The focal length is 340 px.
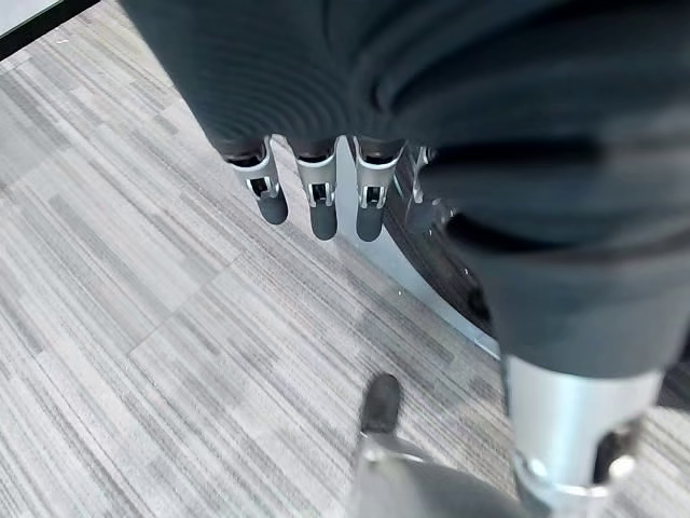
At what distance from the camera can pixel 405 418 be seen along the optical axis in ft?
1.851

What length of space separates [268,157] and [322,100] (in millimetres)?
63

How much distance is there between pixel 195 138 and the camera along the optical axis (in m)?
0.763

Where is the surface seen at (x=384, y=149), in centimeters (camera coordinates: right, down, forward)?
(1.0, -4.2, 10.9)

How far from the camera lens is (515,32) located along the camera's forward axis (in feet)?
0.139

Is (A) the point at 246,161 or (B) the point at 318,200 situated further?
(B) the point at 318,200

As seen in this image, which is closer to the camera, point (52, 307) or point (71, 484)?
point (71, 484)

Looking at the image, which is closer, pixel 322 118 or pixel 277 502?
pixel 322 118

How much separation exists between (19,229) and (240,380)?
0.560 meters

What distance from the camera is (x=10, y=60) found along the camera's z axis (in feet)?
2.783

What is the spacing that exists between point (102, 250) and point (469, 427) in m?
0.754

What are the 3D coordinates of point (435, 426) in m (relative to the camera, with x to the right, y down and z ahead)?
(0.135, 0.246, 0.559)

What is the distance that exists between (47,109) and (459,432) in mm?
1132

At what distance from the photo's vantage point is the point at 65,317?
24.15 inches

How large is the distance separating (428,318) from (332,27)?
0.596 m

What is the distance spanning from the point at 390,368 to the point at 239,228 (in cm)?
40.5

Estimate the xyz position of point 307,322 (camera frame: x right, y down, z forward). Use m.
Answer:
(-0.084, 0.081, 0.618)

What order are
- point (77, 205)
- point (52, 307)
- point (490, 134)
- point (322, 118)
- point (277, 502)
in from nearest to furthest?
point (490, 134)
point (322, 118)
point (277, 502)
point (52, 307)
point (77, 205)

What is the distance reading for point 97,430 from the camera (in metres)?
0.554

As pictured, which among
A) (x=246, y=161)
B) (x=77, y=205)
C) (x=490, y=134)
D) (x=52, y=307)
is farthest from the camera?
(x=77, y=205)

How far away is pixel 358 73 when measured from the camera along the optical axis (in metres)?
0.059

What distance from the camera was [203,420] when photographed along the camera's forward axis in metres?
0.562

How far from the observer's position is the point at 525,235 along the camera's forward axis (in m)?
0.050
